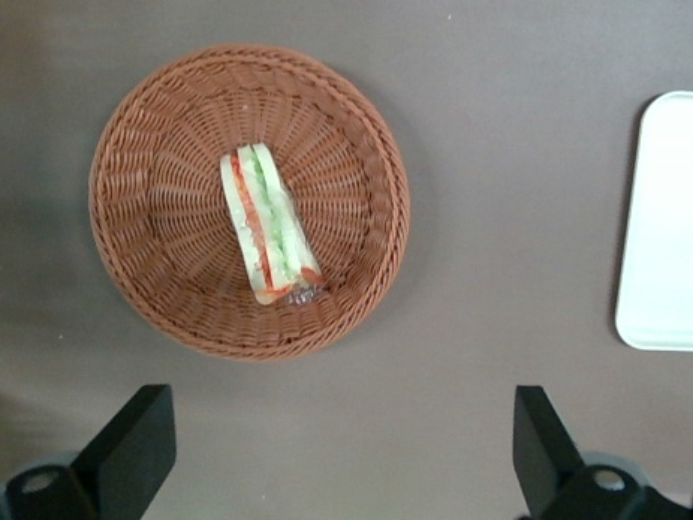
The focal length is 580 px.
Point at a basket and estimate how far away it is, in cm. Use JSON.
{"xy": [166, 242], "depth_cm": 57.9}
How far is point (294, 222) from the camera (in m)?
0.501
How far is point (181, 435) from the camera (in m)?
0.631
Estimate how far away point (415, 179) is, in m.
0.582
